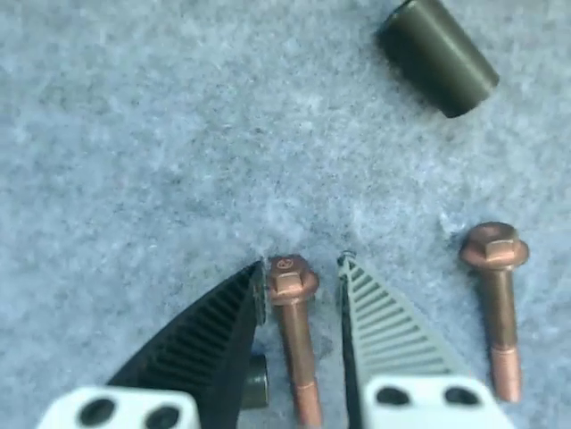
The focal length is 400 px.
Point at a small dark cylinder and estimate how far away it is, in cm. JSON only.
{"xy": [257, 389], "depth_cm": 13.5}
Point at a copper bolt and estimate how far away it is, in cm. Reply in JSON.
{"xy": [292, 279], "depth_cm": 12.9}
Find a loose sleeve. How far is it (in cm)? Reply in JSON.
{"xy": [440, 55], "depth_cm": 11.2}
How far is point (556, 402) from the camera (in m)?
0.161
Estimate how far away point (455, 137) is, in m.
0.133
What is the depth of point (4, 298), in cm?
13.6
